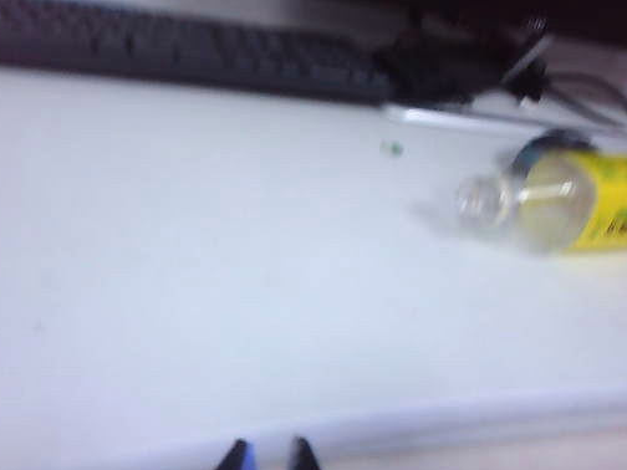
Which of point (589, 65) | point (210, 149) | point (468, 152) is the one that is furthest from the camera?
point (589, 65)

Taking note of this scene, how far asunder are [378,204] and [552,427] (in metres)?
0.16

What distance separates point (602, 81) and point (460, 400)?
588 millimetres

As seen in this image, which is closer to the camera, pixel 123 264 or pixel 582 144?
pixel 123 264

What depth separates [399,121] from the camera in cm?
49.5

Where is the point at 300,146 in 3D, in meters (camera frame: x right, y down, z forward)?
(-0.010, -0.065, 0.412)

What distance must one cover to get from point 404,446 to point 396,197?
0.17 metres

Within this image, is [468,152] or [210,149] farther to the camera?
[468,152]

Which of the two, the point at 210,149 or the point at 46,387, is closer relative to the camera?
the point at 46,387

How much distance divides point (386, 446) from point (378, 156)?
0.775 feet

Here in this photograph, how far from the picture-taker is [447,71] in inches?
21.85

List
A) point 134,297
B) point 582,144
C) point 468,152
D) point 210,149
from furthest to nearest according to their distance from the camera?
point 468,152, point 582,144, point 210,149, point 134,297

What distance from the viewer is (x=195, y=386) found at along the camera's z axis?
0.720 ft

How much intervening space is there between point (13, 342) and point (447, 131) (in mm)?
390

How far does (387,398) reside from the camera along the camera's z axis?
235 mm

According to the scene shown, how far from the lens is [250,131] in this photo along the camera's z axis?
41.3cm

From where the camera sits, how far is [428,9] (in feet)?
1.64

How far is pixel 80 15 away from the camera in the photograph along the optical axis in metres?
0.46

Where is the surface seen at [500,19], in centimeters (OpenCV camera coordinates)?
(17.2, -19.9, 51.5)

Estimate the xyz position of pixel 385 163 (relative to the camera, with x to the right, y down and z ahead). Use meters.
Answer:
(0.054, -0.054, 0.420)

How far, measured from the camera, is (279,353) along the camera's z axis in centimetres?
24.2

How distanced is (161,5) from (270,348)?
16.18 inches

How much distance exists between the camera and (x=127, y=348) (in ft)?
0.74
